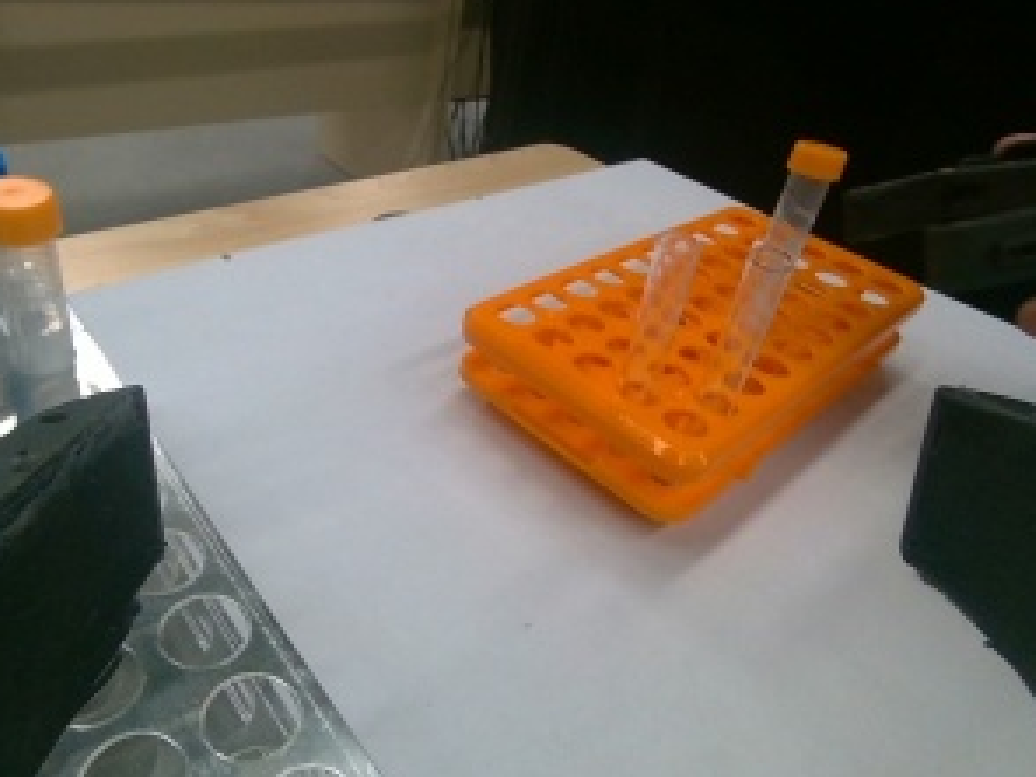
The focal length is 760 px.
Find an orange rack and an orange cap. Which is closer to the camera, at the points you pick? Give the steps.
Orange rack: pixel (666, 442), depth ≈ 27.9 cm
Orange cap: pixel (12, 201), depth ≈ 19.4 cm
Comparison: 19.4 < 27.9
Closer: orange cap
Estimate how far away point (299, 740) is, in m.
0.150
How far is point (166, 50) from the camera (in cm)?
147.6
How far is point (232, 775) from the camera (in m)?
0.142
